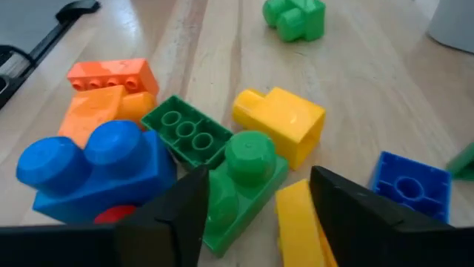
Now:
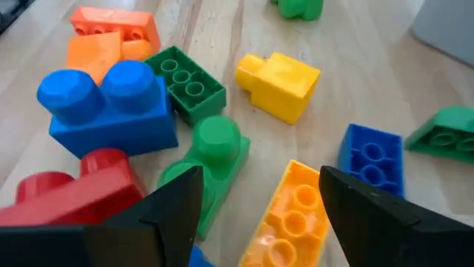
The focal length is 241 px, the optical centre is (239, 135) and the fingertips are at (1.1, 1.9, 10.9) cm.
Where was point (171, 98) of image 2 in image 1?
[173, 155]
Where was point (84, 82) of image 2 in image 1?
[65, 151]
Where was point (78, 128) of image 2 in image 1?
[64, 200]
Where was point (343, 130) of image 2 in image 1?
[370, 164]
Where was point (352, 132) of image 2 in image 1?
[382, 161]
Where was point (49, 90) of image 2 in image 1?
[27, 165]
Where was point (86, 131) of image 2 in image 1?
[72, 202]
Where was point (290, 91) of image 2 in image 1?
[288, 134]
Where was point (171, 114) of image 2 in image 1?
[168, 173]
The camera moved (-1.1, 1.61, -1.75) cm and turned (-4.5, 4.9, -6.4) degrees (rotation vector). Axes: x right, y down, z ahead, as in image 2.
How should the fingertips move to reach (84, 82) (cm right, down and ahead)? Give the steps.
Match in image 1: (65, 151)
Lens distortion: small
Without the rotation = (65, 151) rotated by (4.5, -4.9, 6.4) degrees = (32, 110)
Disparity in x = 32 - 84 = -52 px
Pixels from centre = 32 - 239 = -207 px
Depth = (focal length · move right - pixels from centre · move ahead) / disparity = (241 · (-1.1) - (-207) · (-1.75)) / (-52) = (-265.1 - 362.25) / (-52) = -627.35 / (-52) = 12.1 cm
Right of the camera = (x - centre x) · depth / focal length = (84 - 239) · 12.1 / 241 = -7.8 cm
Down from the camera = (y - centre y) · depth / focal length = (82 - 135) · 12.1 / 241 = -2.7 cm
From the fingertips = (right, down, depth) - fingertips = (-7.8, -2.7, 12.1) - (1.1, 1.9, 10.9) = (-8.9, -4.6, 1.2) cm
Between the fingers? no
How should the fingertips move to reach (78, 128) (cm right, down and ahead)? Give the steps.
Match in image 1: (64, 200)
Lens distortion: small
Without the rotation = (64, 200) rotated by (4.5, -4.9, 6.4) degrees = (28, 162)
Disparity in x = 28 - 78 = -50 px
Pixels from centre = 28 - 239 = -211 px
Depth = (focal length · move right - pixels from centre · move ahead) / disparity = (241 · (-1.1) - (-211) · (-1.75)) / (-50) = (-265.1 - 369.25) / (-50) = -634.35 / (-50) = 12.7 cm
Right of the camera = (x - centre x) · depth / focal length = (78 - 239) · 12.7 / 241 = -8.5 cm
Down from the camera = (y - centre y) · depth / focal length = (128 - 135) · 12.7 / 241 = -0.4 cm
From the fingertips = (right, down, depth) - fingertips = (-8.5, -0.4, 12.7) - (1.1, 1.9, 10.9) = (-9.6, -2.3, 1.8) cm
Between the fingers? no
